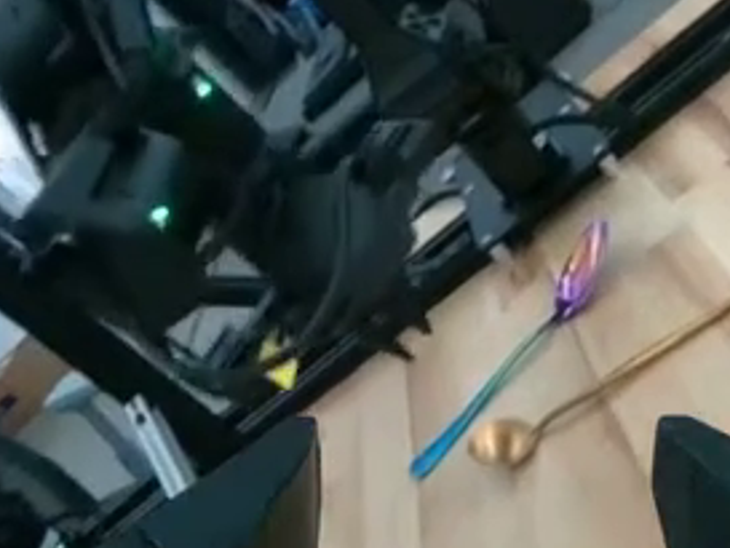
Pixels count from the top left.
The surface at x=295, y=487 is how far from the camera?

8.6cm

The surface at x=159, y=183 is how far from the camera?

35.9cm

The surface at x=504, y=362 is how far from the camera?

57.2cm

